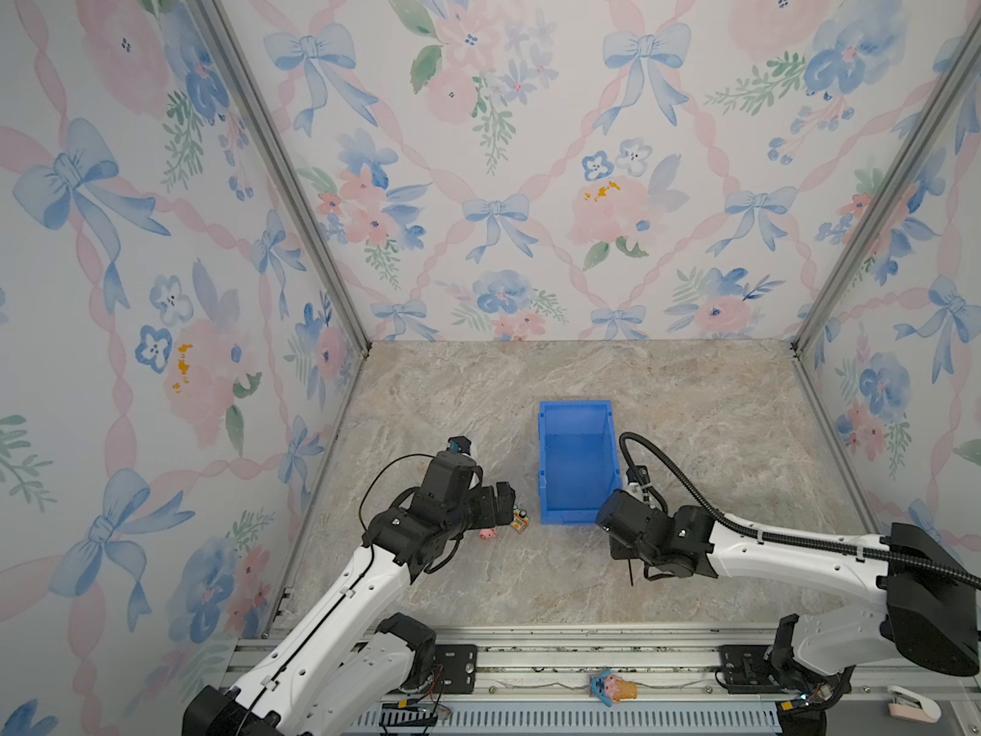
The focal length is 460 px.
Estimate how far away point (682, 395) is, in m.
1.127
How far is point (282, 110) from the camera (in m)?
0.816
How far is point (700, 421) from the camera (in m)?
1.070
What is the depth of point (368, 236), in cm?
101.5
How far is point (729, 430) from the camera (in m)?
1.059
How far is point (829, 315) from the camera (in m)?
1.135
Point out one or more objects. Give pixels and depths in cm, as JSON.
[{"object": "ice cream cone toy", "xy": [609, 687], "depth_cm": 71.3}, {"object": "blue plastic bin", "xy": [577, 441], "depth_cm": 103.1}, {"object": "small colourful cube toy", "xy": [520, 522], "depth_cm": 89.4}]
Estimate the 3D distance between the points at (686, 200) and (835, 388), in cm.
58.6
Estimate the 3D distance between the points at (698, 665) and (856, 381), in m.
0.714
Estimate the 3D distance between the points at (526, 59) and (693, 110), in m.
0.309
